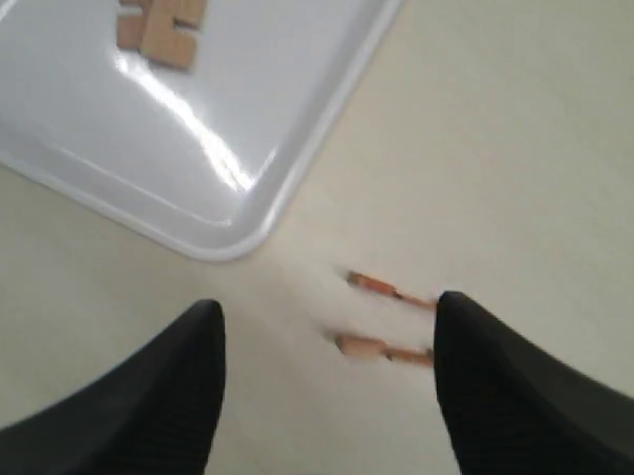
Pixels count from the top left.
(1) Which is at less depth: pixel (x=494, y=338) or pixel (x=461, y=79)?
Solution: Comparing pixel (x=494, y=338) with pixel (x=461, y=79), the nearer to the camera is pixel (x=494, y=338).
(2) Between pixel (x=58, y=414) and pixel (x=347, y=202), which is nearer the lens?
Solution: Of pixel (x=347, y=202) and pixel (x=58, y=414), the lower depth value goes to pixel (x=58, y=414).
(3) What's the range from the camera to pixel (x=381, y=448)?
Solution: In camera coordinates, pixel (x=381, y=448) has a depth of 11.3 inches.
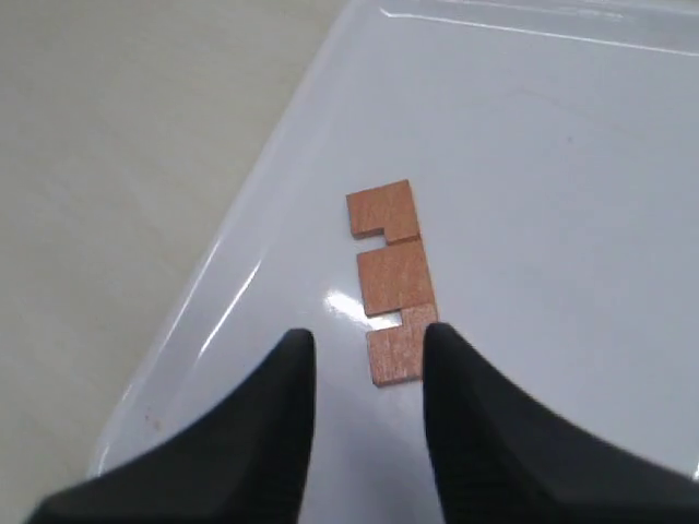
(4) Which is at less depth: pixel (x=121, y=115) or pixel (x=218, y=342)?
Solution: Comparing pixel (x=121, y=115) with pixel (x=218, y=342), the nearer to the camera is pixel (x=218, y=342).
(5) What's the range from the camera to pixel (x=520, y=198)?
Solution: In camera coordinates, pixel (x=520, y=198) has a depth of 8.1 inches.
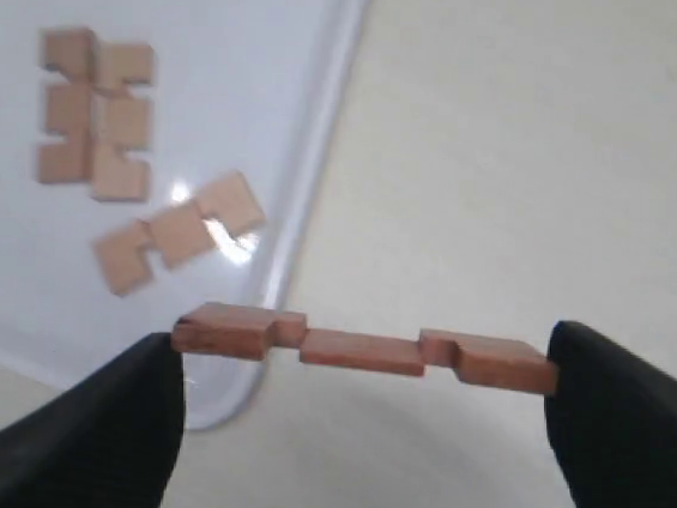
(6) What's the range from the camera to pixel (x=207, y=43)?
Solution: In camera coordinates, pixel (x=207, y=43) has a depth of 11.3 inches.
